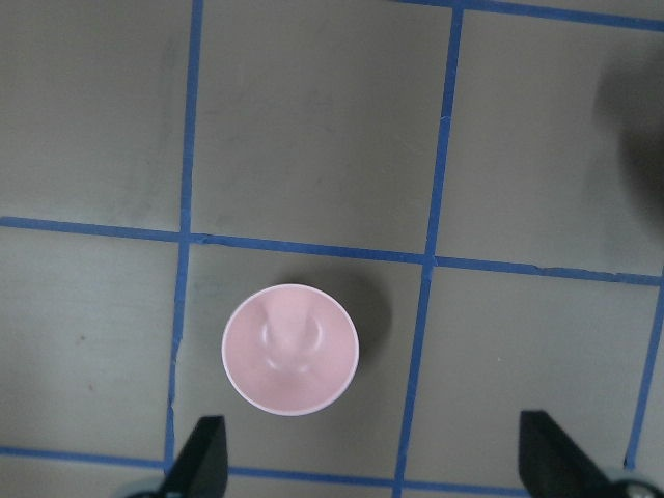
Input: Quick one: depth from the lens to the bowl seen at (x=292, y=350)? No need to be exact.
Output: 473mm
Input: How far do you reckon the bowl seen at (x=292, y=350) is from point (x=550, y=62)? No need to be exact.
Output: 363mm
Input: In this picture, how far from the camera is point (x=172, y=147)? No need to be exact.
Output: 448mm
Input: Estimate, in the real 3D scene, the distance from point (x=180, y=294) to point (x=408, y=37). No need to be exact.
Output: 322mm
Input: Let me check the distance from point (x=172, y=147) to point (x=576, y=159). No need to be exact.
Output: 379mm
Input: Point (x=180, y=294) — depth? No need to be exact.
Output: 468mm
